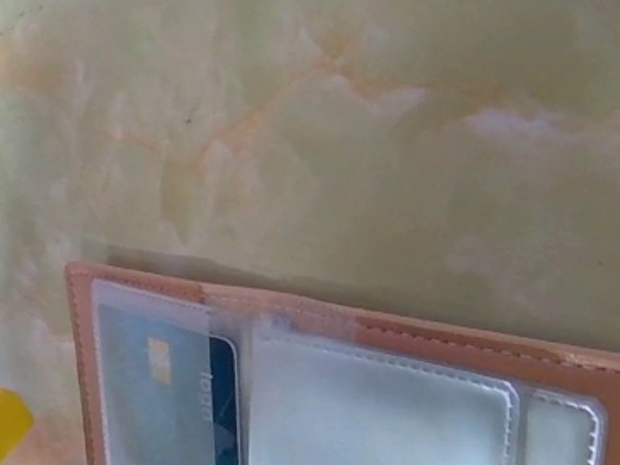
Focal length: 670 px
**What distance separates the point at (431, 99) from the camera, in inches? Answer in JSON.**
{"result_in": 4.4}

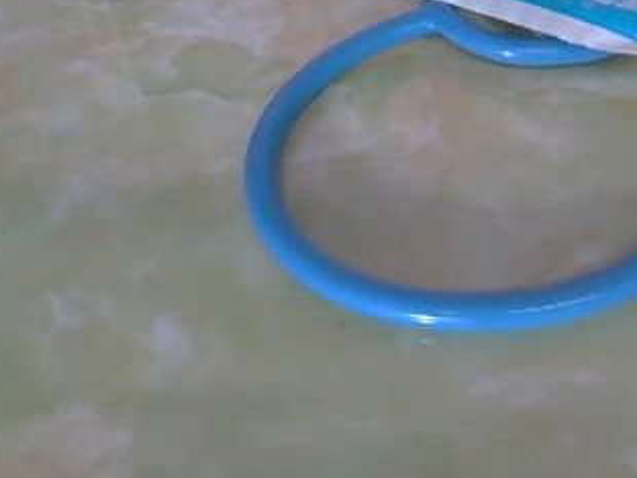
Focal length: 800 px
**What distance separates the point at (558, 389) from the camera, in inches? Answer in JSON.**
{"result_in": 6.7}

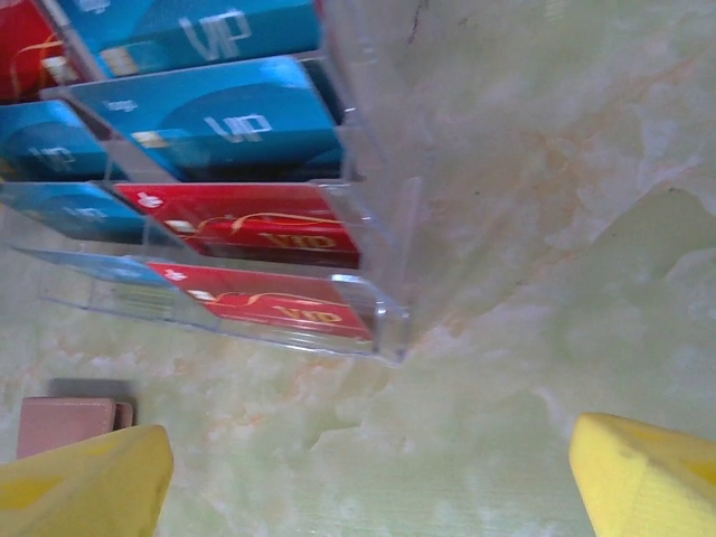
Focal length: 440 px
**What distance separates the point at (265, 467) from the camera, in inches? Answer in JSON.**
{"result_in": 7.9}

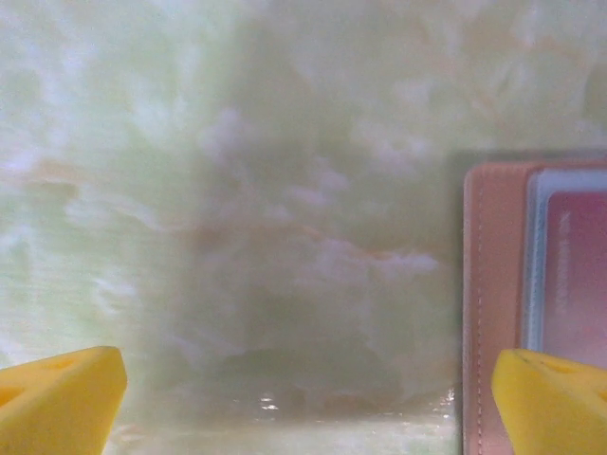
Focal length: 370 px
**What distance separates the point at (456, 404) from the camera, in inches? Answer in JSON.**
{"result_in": 4.3}

